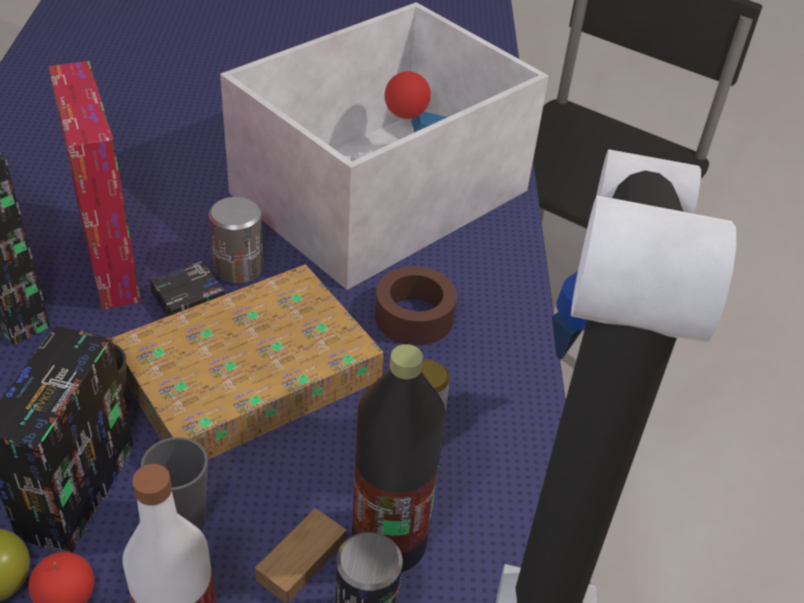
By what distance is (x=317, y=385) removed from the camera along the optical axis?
1219mm

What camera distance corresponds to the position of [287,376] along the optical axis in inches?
47.88

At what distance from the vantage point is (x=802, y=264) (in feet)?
9.075

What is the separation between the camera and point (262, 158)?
1.441 metres

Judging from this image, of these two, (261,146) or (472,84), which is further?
(472,84)

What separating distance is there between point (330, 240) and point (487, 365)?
29.3 centimetres

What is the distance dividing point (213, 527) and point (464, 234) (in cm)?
64.6

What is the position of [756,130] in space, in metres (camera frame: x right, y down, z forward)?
(1.211, -0.584, 3.279)

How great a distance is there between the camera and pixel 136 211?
1.526 meters

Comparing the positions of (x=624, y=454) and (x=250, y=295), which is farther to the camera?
(x=250, y=295)

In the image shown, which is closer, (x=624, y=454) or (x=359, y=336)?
(x=624, y=454)

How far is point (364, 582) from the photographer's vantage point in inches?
36.92

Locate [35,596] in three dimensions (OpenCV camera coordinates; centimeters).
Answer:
(-37.8, 30.4, 98.9)

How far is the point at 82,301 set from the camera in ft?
4.498

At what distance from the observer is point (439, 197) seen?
57.40 inches

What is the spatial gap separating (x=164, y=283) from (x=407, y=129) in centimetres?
58.8

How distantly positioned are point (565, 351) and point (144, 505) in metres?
0.538
